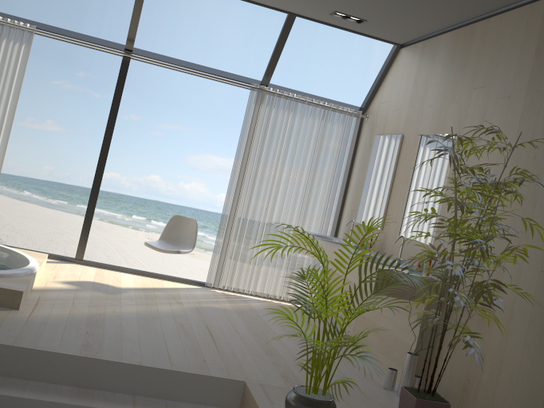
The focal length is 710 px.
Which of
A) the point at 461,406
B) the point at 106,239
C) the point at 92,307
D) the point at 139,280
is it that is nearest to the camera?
the point at 461,406

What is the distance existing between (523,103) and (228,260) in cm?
358

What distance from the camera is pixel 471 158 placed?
493 centimetres

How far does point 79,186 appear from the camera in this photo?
660 inches

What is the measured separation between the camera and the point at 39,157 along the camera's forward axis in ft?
53.8

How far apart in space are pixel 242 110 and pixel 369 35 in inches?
424

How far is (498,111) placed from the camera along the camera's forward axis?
4.68 meters

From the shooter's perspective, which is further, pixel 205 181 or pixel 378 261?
pixel 205 181

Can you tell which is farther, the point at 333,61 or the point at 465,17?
the point at 333,61

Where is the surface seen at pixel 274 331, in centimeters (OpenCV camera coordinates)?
(2, 103, 583)

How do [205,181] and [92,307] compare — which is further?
[205,181]

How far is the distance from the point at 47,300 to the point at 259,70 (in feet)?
41.9

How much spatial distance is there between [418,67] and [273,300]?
2.77m

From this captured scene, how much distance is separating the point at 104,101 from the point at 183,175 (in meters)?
2.56

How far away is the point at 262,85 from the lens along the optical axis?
703 centimetres

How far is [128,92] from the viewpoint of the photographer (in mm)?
16858

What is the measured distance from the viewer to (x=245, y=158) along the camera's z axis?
7.06 meters

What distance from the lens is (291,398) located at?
349cm

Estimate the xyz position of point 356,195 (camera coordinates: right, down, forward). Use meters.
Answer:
(0.85, -0.09, 7.10)

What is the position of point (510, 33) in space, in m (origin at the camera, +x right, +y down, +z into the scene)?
(1.64, -1.17, 4.73)

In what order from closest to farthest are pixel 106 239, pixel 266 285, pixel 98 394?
1. pixel 98 394
2. pixel 266 285
3. pixel 106 239

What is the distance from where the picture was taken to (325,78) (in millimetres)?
17235

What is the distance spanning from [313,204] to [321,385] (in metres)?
2.95
